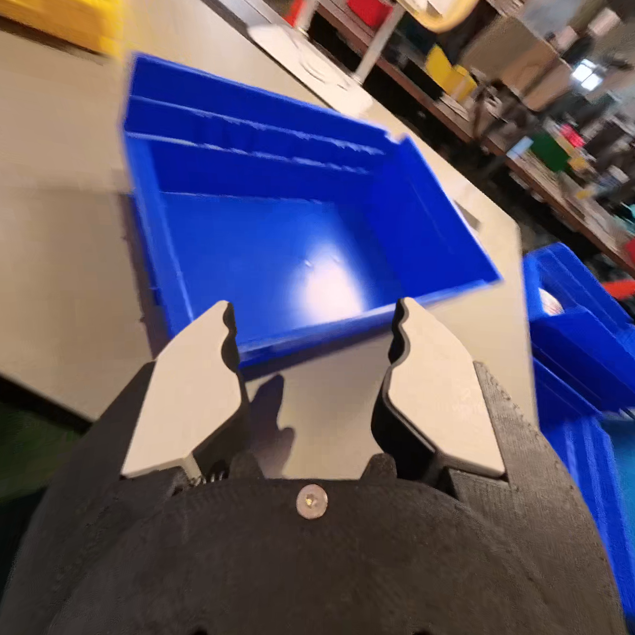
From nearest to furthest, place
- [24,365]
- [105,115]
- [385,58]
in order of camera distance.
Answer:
[24,365]
[105,115]
[385,58]

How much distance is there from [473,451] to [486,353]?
0.375 metres

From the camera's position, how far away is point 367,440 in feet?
0.793

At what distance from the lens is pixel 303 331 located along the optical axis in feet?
0.500

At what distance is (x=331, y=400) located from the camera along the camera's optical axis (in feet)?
0.799

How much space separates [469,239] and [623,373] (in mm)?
455

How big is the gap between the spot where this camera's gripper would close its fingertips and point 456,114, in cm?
189.5

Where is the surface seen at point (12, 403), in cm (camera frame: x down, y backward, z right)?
(5.8, -17.8, -20.4)

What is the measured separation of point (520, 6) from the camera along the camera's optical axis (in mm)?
1150

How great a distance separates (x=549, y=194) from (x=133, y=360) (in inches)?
79.89

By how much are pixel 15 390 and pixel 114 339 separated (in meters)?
0.060

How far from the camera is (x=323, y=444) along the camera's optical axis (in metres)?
0.223

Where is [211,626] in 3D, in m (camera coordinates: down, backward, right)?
(0.043, -0.037, -0.015)

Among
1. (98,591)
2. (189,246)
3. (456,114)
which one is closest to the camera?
(98,591)

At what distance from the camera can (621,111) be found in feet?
9.917

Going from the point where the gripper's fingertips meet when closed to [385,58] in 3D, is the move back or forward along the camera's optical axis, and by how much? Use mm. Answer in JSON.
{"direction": "forward", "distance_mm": 1212}

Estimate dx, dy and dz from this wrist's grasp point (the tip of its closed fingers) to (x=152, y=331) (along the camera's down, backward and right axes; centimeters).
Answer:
(1.9, -5.8, -12.4)

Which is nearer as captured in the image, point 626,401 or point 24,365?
point 24,365

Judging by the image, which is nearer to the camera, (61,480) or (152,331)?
(61,480)

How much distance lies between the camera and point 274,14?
0.552m

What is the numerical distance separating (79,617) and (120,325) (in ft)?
0.640

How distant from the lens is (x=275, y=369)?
0.233m

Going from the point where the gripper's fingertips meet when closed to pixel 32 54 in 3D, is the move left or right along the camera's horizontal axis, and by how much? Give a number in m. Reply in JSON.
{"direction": "left", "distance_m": 0.275}

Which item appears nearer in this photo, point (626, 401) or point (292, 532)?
point (292, 532)

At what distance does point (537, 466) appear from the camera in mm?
59

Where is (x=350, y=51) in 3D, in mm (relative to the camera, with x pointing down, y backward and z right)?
(-1452, -1454, 181)

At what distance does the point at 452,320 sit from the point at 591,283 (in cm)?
44.6
